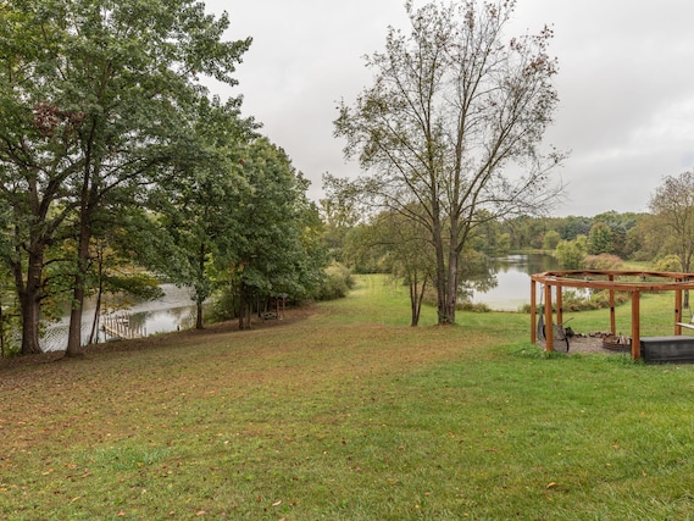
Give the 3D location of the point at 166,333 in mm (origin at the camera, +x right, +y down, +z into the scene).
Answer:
(-8892, 3600, 19940)

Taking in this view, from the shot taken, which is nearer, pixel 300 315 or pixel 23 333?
pixel 23 333

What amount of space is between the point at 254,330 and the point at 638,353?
48.9ft

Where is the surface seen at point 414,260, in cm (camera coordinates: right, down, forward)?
(275, 0, 1718)

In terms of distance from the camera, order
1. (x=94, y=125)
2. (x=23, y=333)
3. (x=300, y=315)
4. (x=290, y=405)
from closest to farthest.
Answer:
(x=290, y=405) < (x=94, y=125) < (x=23, y=333) < (x=300, y=315)

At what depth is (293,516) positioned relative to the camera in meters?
3.41

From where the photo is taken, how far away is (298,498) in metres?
3.72

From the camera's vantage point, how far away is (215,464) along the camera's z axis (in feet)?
14.6

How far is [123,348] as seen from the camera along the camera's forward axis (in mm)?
14378

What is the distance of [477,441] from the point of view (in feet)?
15.7

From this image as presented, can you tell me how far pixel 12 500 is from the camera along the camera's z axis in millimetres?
3765

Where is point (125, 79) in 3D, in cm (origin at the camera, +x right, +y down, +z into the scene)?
(-597, -485, 1086)

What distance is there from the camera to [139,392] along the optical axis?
25.1 ft

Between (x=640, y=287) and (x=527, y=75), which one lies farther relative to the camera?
(x=527, y=75)

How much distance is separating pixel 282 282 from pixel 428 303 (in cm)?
1447

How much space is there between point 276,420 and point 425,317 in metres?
19.4

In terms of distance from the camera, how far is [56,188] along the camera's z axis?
11724 millimetres

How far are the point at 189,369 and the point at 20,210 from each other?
280 inches

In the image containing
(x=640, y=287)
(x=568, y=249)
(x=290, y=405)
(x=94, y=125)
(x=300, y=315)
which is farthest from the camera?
(x=568, y=249)

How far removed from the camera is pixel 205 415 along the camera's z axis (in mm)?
6168

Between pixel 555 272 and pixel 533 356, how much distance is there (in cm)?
296

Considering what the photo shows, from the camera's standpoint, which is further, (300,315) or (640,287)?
(300,315)

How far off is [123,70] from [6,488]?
33.1ft
